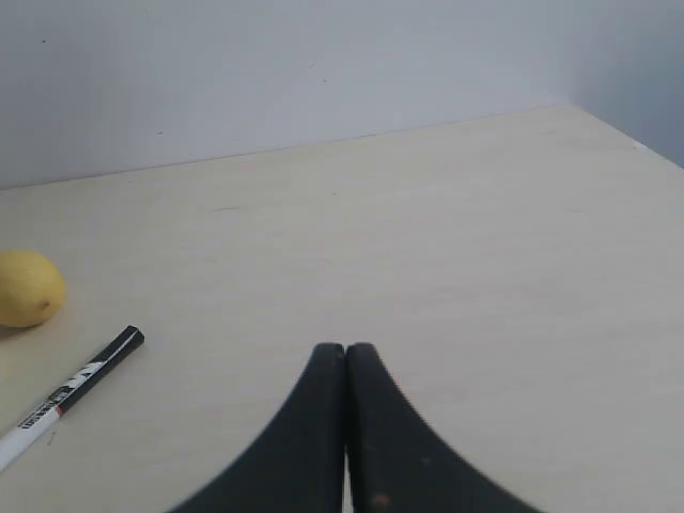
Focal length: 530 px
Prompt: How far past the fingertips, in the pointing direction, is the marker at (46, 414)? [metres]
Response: 0.167 metres

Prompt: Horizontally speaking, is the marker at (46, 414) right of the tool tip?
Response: no

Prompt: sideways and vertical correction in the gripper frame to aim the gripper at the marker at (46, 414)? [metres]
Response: left: 0.179 metres / down: 0.142 metres

